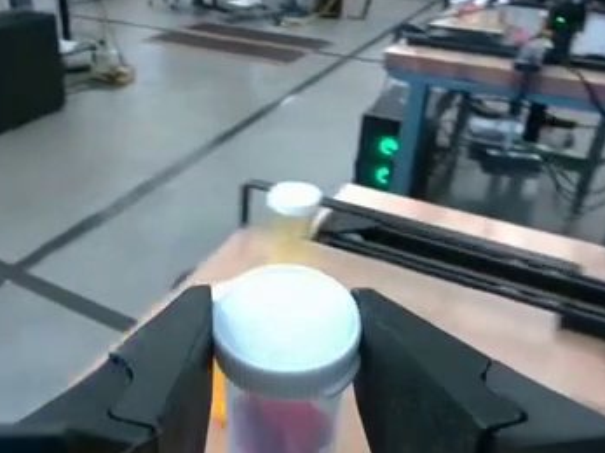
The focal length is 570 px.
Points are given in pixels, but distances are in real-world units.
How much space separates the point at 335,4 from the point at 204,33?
4.685 feet

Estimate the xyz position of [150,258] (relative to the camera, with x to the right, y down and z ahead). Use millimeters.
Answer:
(-552, 117, 2004)

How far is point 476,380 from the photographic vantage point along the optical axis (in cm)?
7.2

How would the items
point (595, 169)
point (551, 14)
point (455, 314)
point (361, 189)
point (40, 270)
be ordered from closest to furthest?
1. point (455, 314)
2. point (361, 189)
3. point (551, 14)
4. point (40, 270)
5. point (595, 169)

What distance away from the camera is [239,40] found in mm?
4769

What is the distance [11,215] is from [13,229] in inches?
4.62

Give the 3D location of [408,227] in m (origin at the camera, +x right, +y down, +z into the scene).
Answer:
(0.118, 0.001, 0.662)

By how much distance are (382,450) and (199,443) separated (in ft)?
0.093

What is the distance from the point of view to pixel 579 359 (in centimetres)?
51.8

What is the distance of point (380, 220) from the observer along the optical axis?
0.664 m

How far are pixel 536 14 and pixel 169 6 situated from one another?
462.1 cm

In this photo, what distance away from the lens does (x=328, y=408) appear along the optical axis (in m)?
0.102

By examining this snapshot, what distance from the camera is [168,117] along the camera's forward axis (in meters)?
3.199

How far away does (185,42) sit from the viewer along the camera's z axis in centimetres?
461.9

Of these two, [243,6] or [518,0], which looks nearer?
[518,0]

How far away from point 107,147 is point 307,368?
291.3 centimetres

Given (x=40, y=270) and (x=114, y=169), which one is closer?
(x=40, y=270)

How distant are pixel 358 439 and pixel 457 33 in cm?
137.2

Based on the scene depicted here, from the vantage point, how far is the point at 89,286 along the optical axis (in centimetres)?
183.6

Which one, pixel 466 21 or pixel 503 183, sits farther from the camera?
pixel 503 183

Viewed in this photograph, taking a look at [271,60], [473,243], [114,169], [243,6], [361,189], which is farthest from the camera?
[243,6]

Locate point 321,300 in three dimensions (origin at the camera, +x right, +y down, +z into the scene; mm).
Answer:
(3, 13, 101)

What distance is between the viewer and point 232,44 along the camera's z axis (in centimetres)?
464.5
